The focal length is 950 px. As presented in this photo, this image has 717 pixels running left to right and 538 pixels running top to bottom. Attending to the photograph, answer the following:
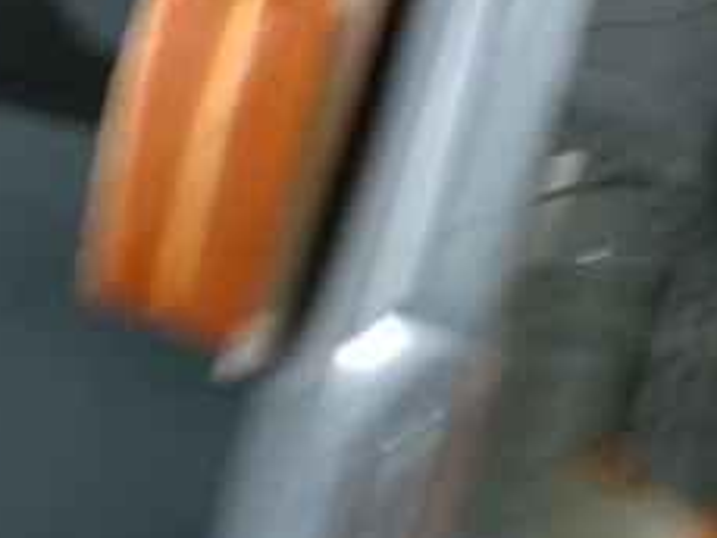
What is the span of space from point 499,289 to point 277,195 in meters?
0.061

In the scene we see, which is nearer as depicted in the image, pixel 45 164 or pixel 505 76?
pixel 505 76

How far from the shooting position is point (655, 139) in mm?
199

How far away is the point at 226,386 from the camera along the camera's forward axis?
0.532 m

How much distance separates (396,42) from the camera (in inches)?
9.18

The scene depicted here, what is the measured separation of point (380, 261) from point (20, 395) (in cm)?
38.6

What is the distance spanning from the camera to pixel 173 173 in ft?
0.764

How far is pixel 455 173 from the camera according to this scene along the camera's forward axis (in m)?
0.188

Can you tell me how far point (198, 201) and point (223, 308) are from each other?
0.028 m

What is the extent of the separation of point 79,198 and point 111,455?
0.482 feet

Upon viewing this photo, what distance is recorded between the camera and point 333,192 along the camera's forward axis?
9.93 inches

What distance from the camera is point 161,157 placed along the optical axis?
0.232 metres

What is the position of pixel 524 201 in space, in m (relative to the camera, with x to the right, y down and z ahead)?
(0.034, -0.014, 0.195)

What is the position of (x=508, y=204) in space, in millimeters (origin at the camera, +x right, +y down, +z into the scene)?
(31, -13, 193)

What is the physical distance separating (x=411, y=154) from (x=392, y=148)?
0.051 feet

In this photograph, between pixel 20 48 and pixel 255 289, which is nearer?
pixel 255 289

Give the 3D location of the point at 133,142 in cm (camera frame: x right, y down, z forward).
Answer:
(-5.4, -3.0, 23.2)

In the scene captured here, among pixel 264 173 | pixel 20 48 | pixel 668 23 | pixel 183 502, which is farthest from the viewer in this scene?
pixel 183 502

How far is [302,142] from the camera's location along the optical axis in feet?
0.741

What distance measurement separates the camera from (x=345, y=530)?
187 millimetres

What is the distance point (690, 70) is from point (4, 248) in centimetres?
40.7

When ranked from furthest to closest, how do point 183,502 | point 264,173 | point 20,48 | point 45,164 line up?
point 183,502
point 45,164
point 20,48
point 264,173

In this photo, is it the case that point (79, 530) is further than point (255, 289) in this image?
Yes
